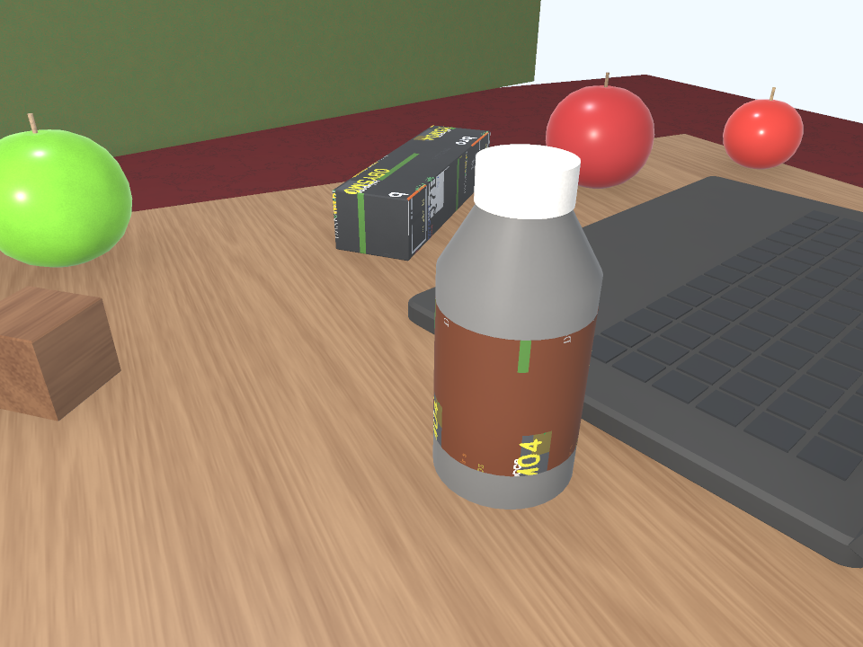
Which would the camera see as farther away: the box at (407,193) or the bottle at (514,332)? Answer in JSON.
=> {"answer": "box"}
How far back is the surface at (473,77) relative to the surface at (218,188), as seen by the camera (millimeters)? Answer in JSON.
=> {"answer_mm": 2001}
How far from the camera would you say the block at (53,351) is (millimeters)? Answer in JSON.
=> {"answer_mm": 254}
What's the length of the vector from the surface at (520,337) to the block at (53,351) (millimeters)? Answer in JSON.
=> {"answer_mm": 182}
